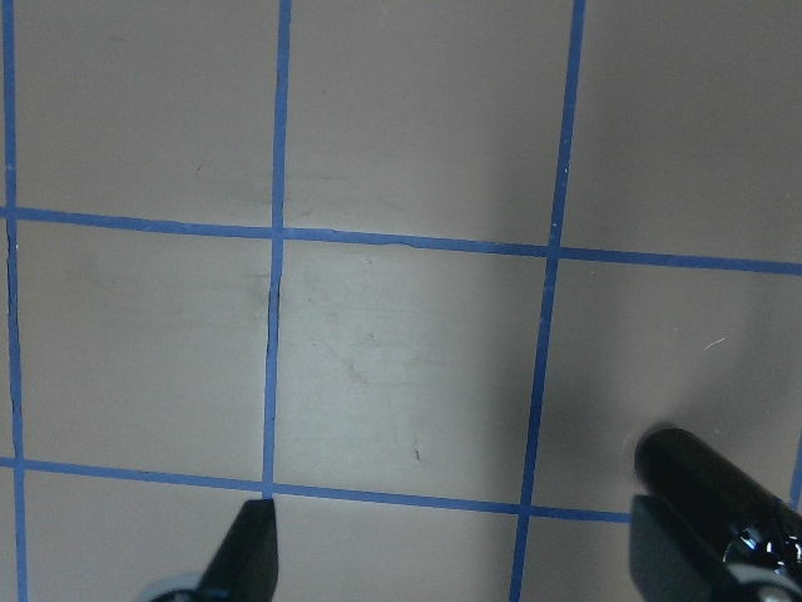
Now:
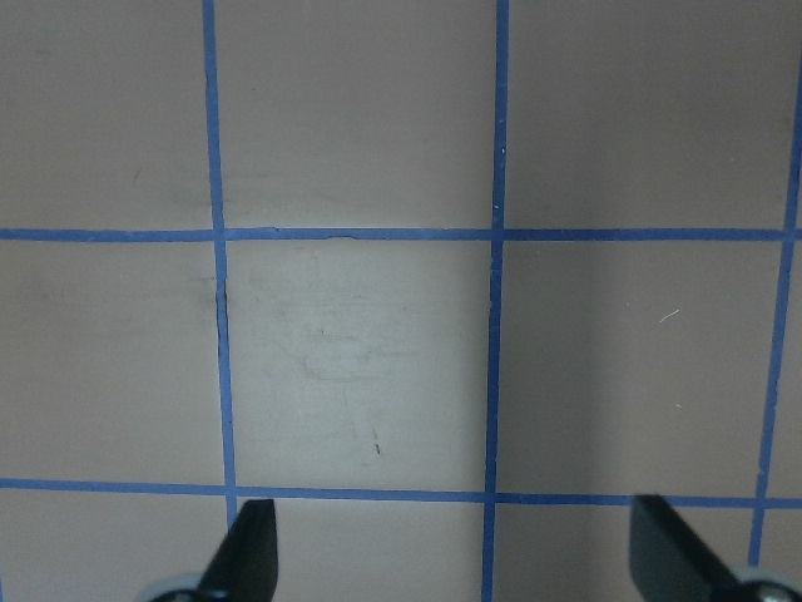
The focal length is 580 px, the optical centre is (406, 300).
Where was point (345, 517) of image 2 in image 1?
[379, 520]
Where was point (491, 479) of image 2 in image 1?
[527, 492]
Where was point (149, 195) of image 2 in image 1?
[210, 188]
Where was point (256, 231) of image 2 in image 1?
[314, 232]
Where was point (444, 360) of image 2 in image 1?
[490, 372]
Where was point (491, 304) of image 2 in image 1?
[542, 319]
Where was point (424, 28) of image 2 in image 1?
[497, 44]
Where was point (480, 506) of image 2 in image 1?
[514, 517]
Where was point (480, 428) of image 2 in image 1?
[521, 441]
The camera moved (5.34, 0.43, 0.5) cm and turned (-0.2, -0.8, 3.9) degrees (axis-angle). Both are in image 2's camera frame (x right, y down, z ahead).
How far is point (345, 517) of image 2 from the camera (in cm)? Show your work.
Match in image 1: (379, 520)
Lens distortion: small
With the camera's turn undone = (379, 520) rotated by (0.2, 0.8, -3.9) degrees = (402, 519)
Shift in x = 402 - 345 = 57 px
Pixels from centre = 402 - 406 = -4 px
Depth = (focal length * move right - pixels from centre * move ahead) / shift = (580 * 5.34 - (-4) * 0.5) / 57 = (3097.2 - (-2)) / 57 = 3099.2 / 57 = 54.4 cm
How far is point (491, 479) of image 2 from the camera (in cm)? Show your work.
Match in image 1: (527, 492)
Lens distortion: small
With the camera's turn undone = (527, 492) rotated by (0.2, 0.8, -3.9) degrees = (548, 481)
Shift in x = 548 - 491 = 57 px
Pixels from centre = 548 - 406 = 142 px
Depth = (focal length * move right - pixels from centre * move ahead) / shift = (580 * 5.34 - 142 * 0.5) / 57 = (3097.2 - 71) / 57 = 3026.2 / 57 = 53.1 cm
